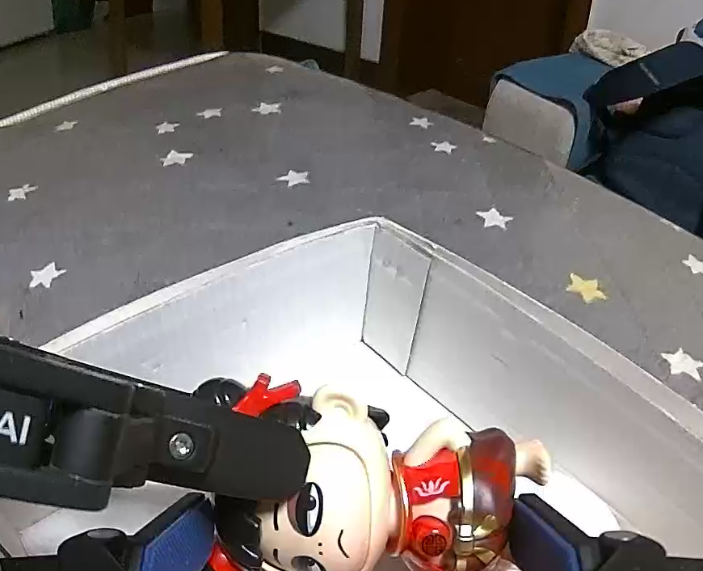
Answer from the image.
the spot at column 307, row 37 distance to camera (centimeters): 264.6
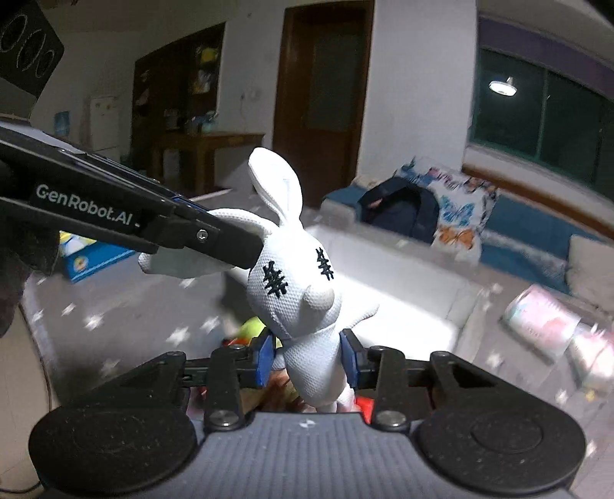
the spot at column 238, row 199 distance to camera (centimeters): 78.5
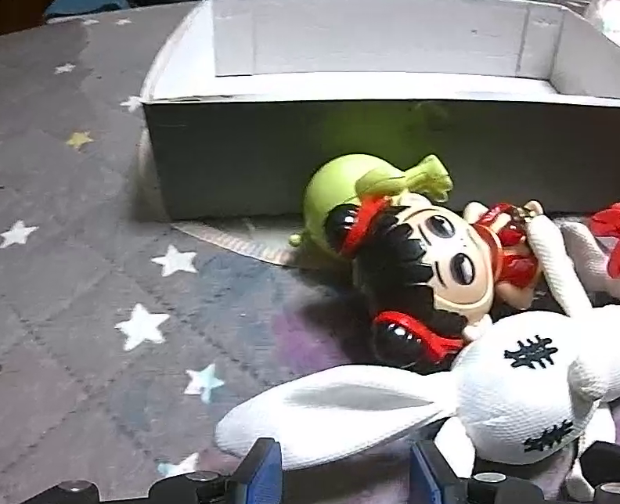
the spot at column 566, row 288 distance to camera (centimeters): 20.5
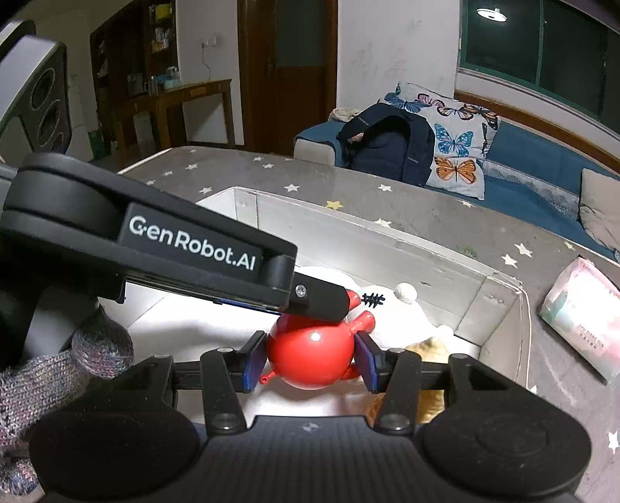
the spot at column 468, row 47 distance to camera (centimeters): 148.9
